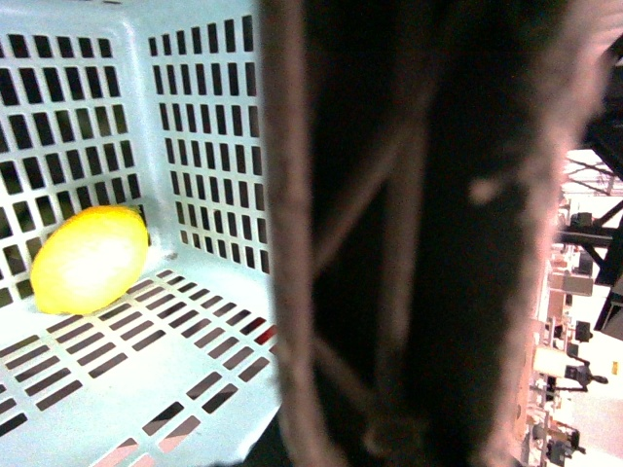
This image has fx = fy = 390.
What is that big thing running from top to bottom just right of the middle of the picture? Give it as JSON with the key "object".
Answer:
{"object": "dark, blurred part close to the camera, probably the gripper"}
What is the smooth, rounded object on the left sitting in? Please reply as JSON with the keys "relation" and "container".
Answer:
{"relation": "in", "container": "pale slotted plastic crate"}
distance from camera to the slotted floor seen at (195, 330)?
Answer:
Estimated at 27.5 centimeters.
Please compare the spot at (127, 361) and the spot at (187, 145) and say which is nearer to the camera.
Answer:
The spot at (127, 361) is in front.
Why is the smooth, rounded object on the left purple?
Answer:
It isn't purple; it's yellow.
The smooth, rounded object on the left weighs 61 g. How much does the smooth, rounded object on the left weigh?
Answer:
It weighs 61 g.
